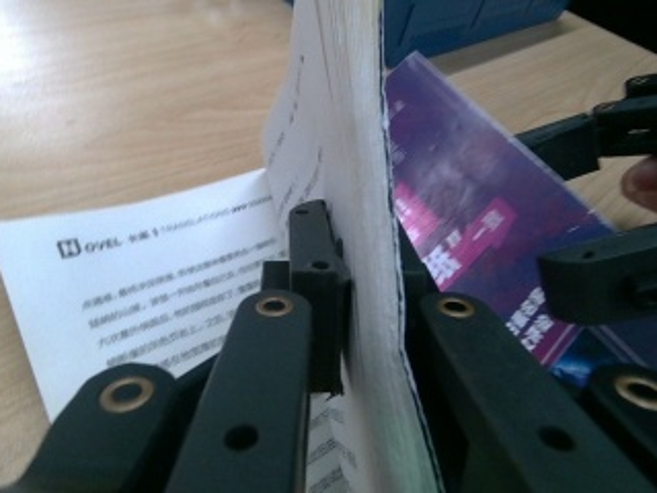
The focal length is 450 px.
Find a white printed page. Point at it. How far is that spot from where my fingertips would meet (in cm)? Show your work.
Where the fingertips would meet: pixel (329, 227), depth ~ 10.8 cm
White printed page: pixel (130, 278), depth ~ 14.9 cm
Forward = object depth - fingertip depth = 14.9 - 10.8 = 4.1 cm
Right of the fingertips ~ -6.5 cm
Down from the fingertips ~ 1.5 cm
Straight-line distance = sqrt(forward**2 + right**2 + down**2) = sqrt(4.1**2 + (-6.5)**2 + 1.5**2) = 7.8 cm
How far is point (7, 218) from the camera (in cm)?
15.6
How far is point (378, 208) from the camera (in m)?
0.079
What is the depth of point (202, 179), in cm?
18.6
